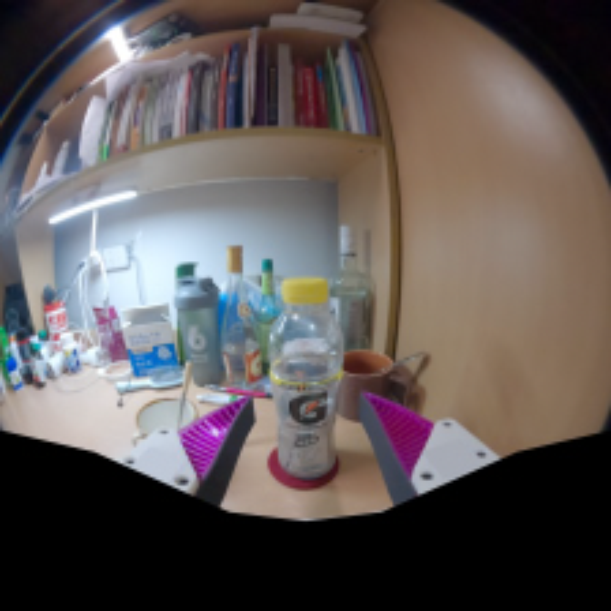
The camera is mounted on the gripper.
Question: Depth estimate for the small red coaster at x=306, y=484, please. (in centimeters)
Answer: It's 23.2 centimeters away.

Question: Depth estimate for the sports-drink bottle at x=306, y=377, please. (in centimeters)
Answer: It's 19.0 centimeters away.

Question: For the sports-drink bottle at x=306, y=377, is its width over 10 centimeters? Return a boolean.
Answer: false

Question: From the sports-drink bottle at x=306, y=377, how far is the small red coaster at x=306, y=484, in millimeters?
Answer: 168 millimeters or so.

